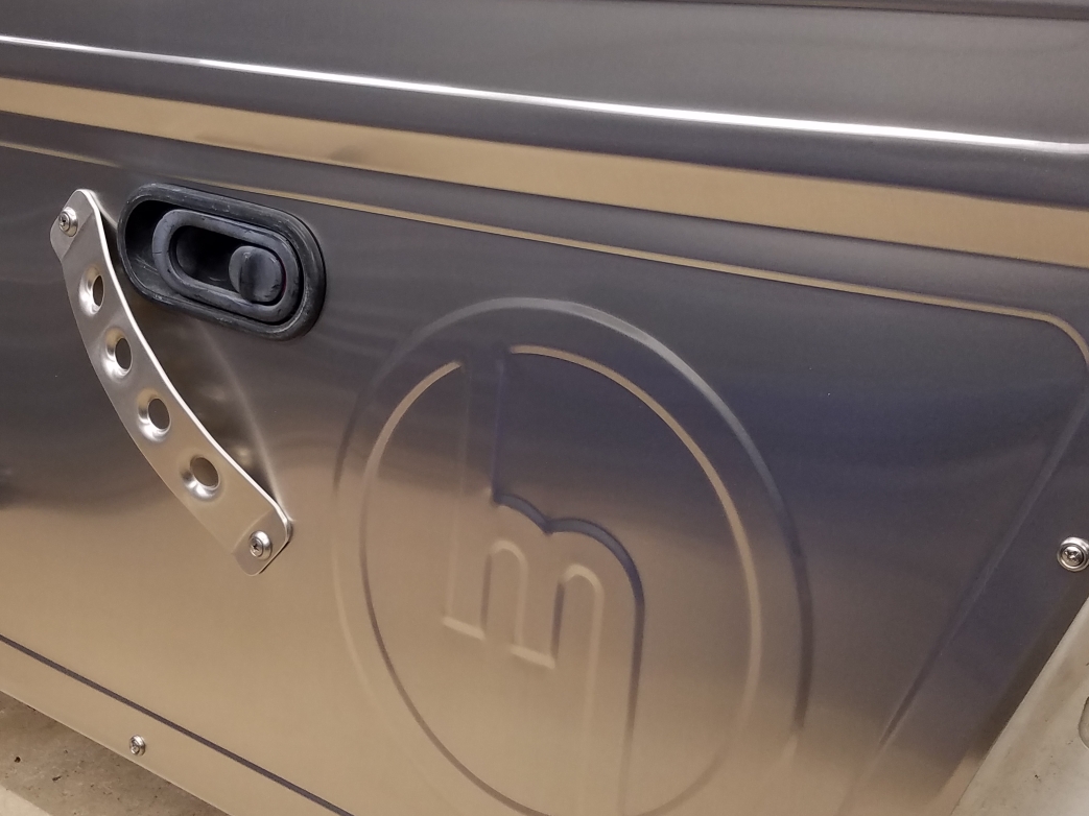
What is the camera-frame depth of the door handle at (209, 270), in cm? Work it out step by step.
Edges: (117, 229), (324, 288)
Actual size across the line of sight ≈ 11.5 cm
Size in the image = √((324 − 117)² + (288 − 229)²) = 215 px
Focal length ≈ 1260 px
Depth = focal length × actual size ÷ size in the image = 1260 × 11.5 ÷ 215 = 67.4 cm
